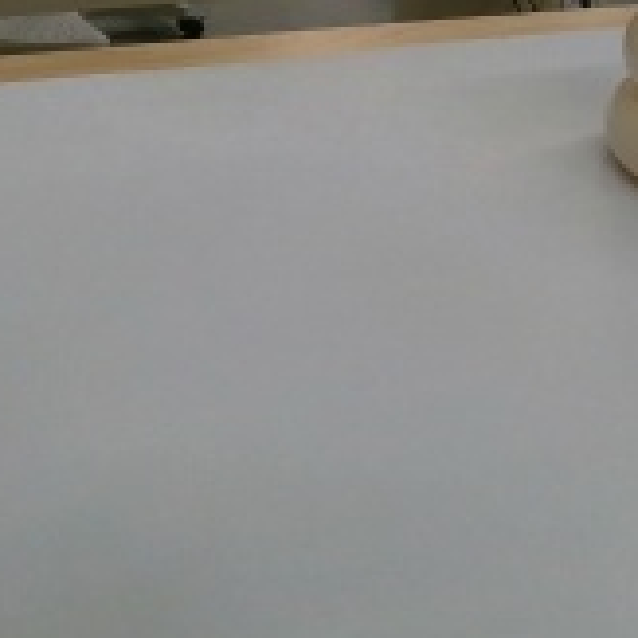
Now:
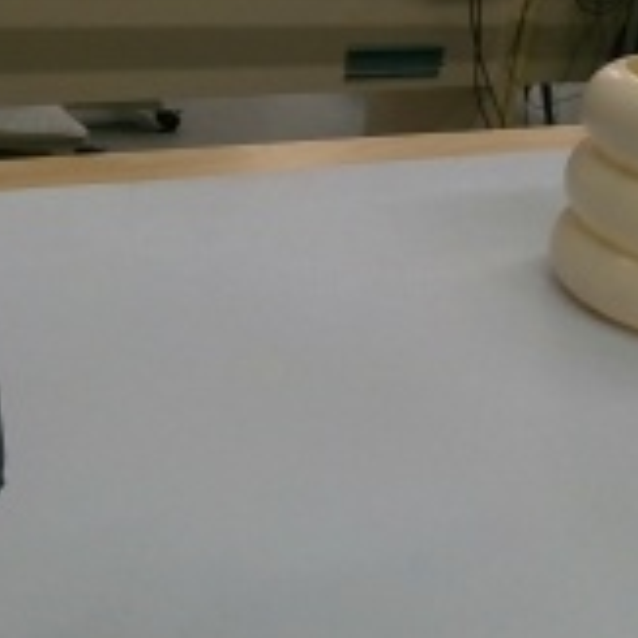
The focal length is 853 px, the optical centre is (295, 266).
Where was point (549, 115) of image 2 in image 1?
[588, 7]
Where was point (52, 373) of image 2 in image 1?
[83, 263]
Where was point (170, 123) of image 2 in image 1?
[193, 30]
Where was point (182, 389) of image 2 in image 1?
[219, 277]
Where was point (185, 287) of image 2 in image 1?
[218, 174]
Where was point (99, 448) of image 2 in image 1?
[135, 337]
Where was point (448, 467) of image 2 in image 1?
[505, 352]
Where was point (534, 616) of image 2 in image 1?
[604, 502]
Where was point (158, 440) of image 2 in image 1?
[196, 328]
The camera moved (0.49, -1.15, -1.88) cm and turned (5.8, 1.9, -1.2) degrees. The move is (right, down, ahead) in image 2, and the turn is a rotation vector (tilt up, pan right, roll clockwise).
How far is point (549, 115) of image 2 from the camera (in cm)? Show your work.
Match in image 1: (588, 7)
Lens distortion: small
Corrected for the turn = (588, 7) rotated by (-5.8, -1.9, 1.2) degrees = (554, 107)
Parallax in y = 107 − 115 = -8 px, too small to triangulate
Depth ≈ 184.9 cm
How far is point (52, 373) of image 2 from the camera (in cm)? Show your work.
Match in image 1: (83, 263)
Lens distortion: small
Corrected for the turn = (83, 263) rotated by (-5.8, -1.9, 1.2) degrees = (51, 345)
Parallax in y = 345 − 373 = -28 px
Pixels from centre = 345 − 266 = 79 px
Depth = (focal length × move down − pixels from centre × move ahead) / parallax = (853 × (-1.15) − 79 × (-1.88)) / (-28) = (-980.95 − (-148.52)) / (-28) = -832.43 / (-28) = 29.7 cm
